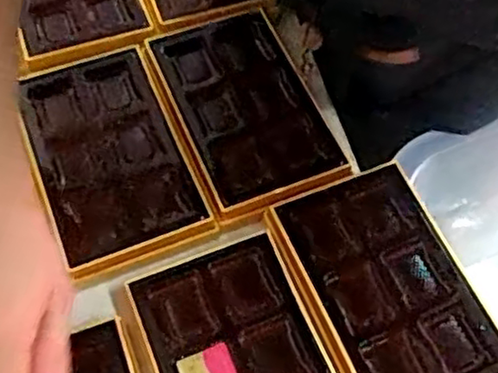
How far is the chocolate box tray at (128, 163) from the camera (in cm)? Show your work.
Edges: (70, 65), (145, 255)
Physical span: about 14.5 cm
Apparent span = sqrt((145 - 70)^2 + (255 - 65)^2) = 204 px
Focal length: about 680 px
Distance = focal length * physical span / apparent span = 680 * 14.5 / 204 = 48.3 cm
